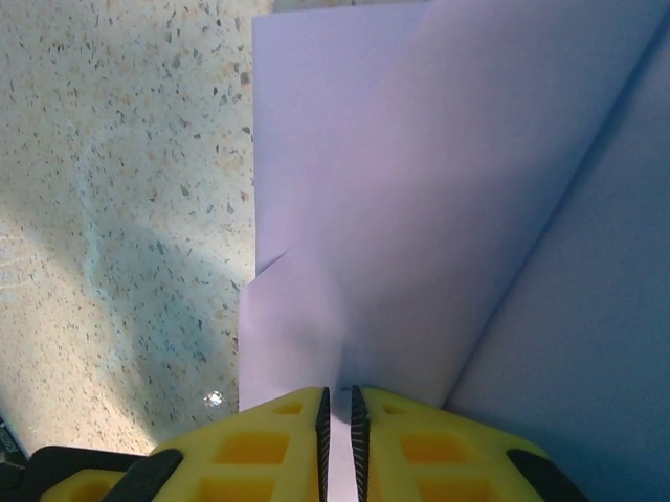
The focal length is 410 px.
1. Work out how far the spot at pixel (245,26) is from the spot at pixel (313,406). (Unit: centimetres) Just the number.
8.4
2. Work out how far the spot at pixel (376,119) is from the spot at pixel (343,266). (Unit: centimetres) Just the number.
3.1
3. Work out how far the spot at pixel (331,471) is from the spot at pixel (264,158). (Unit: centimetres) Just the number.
8.0
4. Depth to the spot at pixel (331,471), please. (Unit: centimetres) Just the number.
10.4
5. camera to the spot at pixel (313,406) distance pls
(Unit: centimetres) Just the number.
7.8
